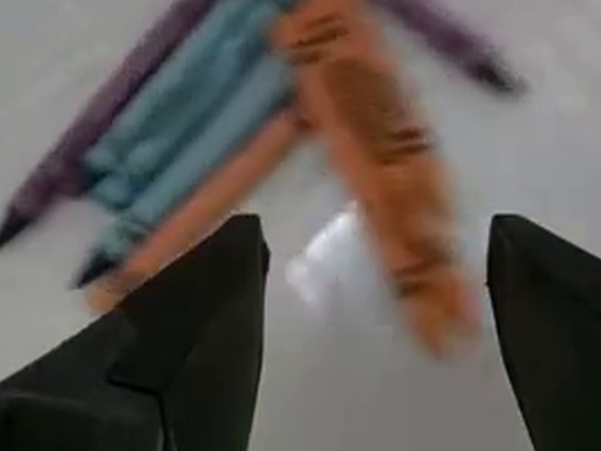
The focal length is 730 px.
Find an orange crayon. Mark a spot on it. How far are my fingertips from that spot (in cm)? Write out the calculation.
Where the fingertips would meet: pixel (376, 252), depth ≈ 11.0 cm
Orange crayon: pixel (355, 104), depth ≈ 18.1 cm
Forward = object depth - fingertip depth = 18.1 - 11.0 = 7.1 cm
Right of the fingertips ≈ 0.1 cm
Down from the fingertips ≈ -2.4 cm
Distance = √(forward² + right² + down²) = √(7.1² + 0.1² + (-2.4)²) = 7.5 cm
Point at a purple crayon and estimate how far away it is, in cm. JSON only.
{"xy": [61, 178], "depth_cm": 18.8}
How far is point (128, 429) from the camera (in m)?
0.05
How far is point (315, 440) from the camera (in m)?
0.17
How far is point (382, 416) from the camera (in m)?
0.17
